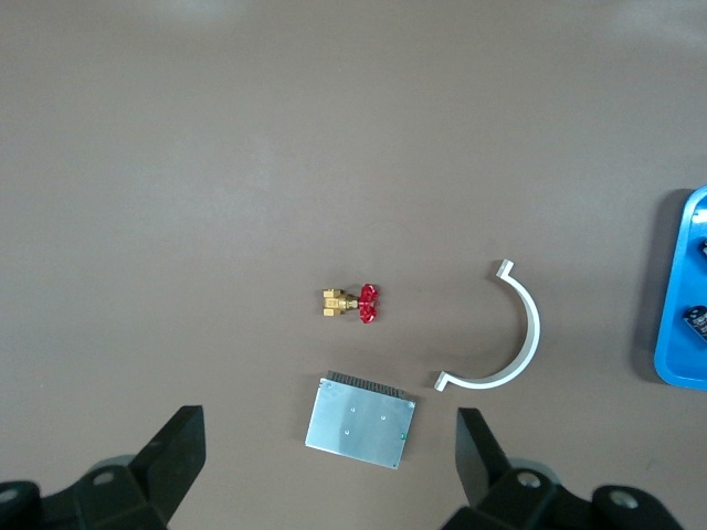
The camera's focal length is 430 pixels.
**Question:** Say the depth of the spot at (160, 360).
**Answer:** 0.617 m.

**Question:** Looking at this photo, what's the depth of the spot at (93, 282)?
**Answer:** 0.612 m.

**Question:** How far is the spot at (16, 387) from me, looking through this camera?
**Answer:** 0.629 m.

